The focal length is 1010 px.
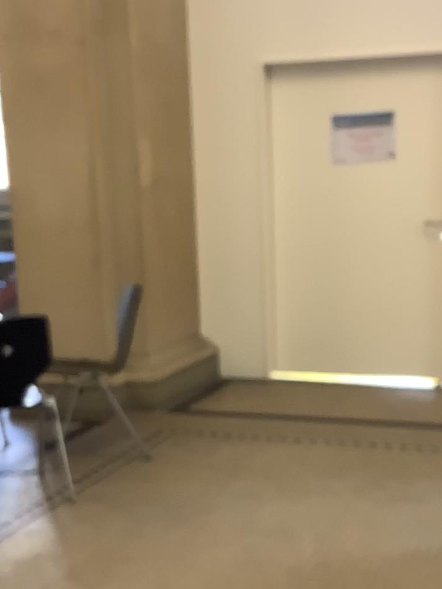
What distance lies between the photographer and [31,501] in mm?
4299

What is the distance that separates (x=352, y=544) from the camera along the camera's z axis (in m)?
3.68

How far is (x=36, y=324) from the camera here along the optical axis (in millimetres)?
4276

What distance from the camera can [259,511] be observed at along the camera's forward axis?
409 centimetres
